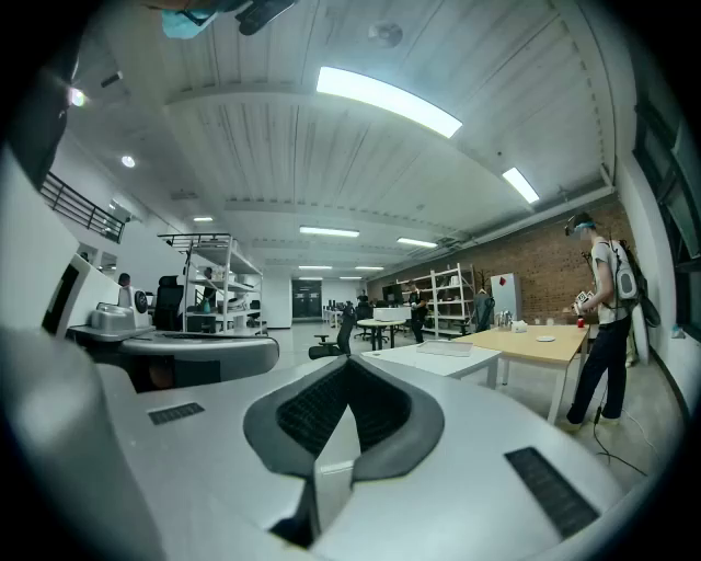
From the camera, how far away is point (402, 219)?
3351mm

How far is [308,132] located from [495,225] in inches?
184.23

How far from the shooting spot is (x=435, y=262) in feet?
17.333

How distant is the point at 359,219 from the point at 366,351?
2.860 m

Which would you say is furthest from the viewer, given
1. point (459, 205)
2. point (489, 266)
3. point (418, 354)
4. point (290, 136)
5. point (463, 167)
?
point (489, 266)

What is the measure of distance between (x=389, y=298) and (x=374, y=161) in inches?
179.37

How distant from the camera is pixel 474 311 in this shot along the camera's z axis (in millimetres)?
3567

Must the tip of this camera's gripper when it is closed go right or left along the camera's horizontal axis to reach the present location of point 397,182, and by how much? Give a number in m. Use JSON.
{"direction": "right", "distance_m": 0.701}

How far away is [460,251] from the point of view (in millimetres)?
4329

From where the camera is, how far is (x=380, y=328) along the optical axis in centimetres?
303.1

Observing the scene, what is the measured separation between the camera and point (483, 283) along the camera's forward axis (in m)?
3.258

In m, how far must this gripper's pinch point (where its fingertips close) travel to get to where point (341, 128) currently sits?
2.001

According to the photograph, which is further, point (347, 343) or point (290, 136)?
point (347, 343)

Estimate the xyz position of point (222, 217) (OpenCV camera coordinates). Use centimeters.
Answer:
(-231.8, -106.0, 248.1)

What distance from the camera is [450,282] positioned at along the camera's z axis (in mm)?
4266

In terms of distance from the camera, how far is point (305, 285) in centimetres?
672.5

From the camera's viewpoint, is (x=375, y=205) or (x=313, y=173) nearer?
(x=313, y=173)

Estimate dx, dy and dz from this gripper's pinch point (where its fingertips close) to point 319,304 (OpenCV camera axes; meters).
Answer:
(-1.301, 1.121, 6.660)

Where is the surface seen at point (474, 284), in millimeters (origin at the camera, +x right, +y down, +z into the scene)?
(3335, 228, 3847)

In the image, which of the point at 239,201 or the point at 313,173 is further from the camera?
the point at 239,201

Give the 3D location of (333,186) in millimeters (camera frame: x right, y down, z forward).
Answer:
(-259, -1347, 2323)

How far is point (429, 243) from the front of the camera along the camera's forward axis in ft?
12.610

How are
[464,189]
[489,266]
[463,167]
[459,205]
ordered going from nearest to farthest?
[463,167] < [464,189] < [459,205] < [489,266]

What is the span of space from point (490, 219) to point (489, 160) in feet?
7.318

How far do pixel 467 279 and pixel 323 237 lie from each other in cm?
410.4

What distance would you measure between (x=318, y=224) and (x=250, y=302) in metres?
5.122

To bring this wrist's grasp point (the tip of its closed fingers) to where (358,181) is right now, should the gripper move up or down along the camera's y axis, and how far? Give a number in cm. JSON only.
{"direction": "up", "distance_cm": 143.4}
